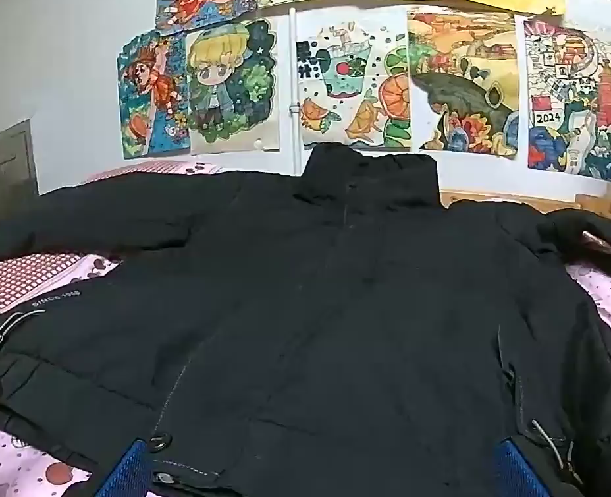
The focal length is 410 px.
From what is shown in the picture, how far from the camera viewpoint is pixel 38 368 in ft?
0.674

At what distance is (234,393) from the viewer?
0.193 metres

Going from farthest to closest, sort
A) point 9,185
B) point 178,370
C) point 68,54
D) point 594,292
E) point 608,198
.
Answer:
point 9,185
point 68,54
point 608,198
point 594,292
point 178,370

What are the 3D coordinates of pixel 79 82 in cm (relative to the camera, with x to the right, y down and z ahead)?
(-72.6, -57.4, 110.3)

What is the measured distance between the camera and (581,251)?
0.393 metres

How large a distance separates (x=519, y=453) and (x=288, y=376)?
13.5cm

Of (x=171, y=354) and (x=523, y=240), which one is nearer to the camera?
(x=171, y=354)

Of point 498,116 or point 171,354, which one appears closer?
point 171,354

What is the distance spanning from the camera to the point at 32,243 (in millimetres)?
458

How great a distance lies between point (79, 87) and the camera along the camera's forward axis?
111.0 cm

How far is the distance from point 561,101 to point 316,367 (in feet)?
3.019

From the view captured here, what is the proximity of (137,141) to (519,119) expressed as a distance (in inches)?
40.00

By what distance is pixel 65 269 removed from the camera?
1.458 feet

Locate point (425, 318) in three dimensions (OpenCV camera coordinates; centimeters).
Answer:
(8.2, 4.6, 26.6)

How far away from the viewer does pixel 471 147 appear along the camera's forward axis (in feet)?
2.872

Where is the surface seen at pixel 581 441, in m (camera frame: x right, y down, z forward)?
(0.151, 0.098, 0.164)

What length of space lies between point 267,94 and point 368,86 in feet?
0.812

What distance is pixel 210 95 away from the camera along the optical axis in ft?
3.309

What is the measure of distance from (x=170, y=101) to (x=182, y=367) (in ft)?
3.304

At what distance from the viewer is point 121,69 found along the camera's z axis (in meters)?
1.052

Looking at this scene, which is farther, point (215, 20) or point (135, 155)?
point (135, 155)

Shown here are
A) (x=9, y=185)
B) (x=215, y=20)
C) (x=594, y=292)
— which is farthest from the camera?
(x=9, y=185)

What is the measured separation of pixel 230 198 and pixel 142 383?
0.460 metres
